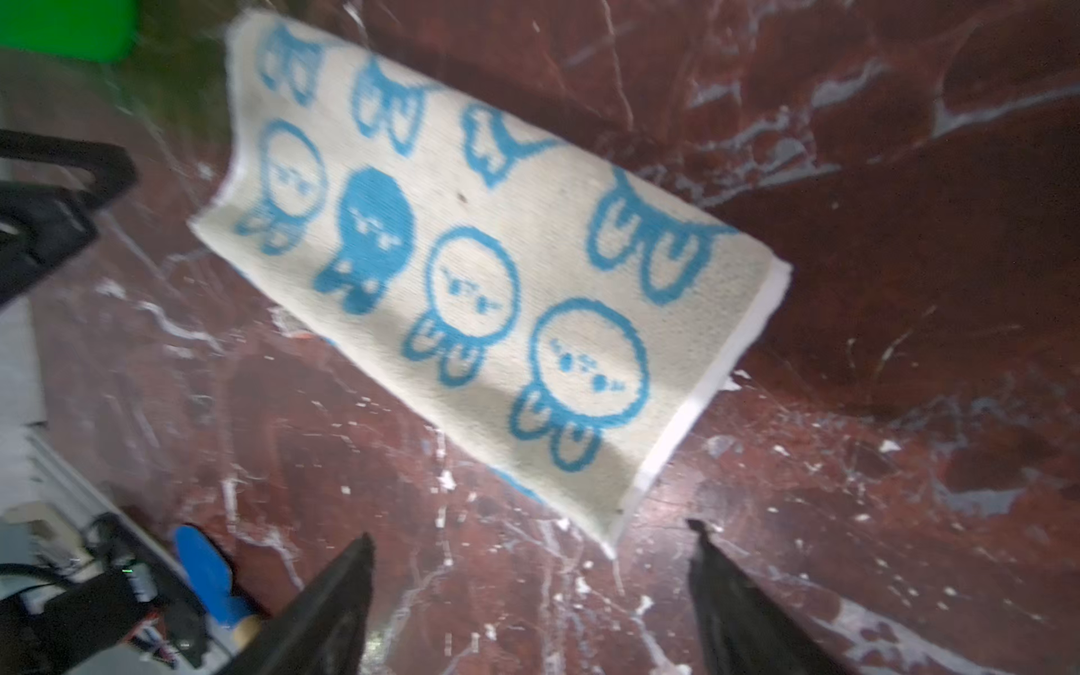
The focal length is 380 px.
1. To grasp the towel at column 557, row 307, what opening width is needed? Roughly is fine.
~12 cm
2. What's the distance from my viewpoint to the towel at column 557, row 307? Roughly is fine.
~15 cm
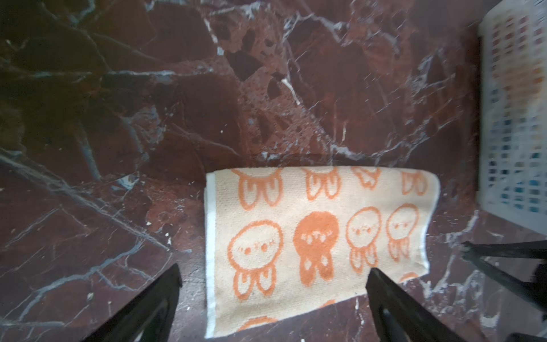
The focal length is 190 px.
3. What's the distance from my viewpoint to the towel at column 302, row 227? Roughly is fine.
~18 cm
